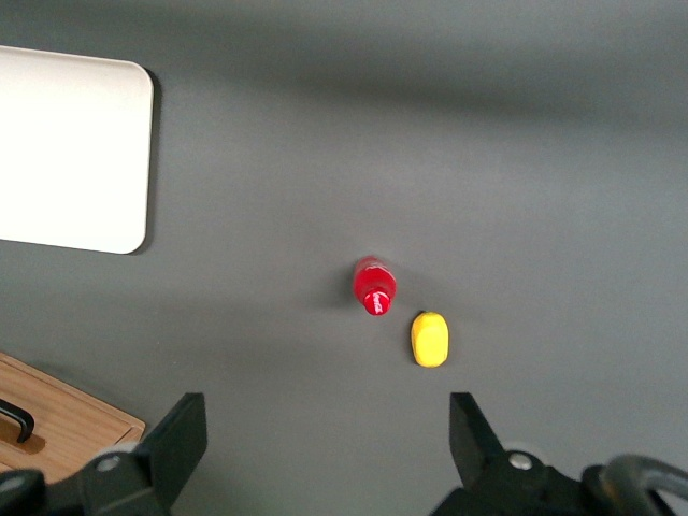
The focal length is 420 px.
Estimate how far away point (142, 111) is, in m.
0.572
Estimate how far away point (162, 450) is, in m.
0.109
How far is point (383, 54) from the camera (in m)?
0.563
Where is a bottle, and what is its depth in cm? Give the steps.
Pixel: (373, 280)
Endpoints: (354, 285), (396, 285)
Size in pixels = 396 - 354 = 42 px
Physical size ≈ 4.8 cm
Distance = focal length · physical size / size in pixels = 420 · 4.8 / 42 = 48.0 cm
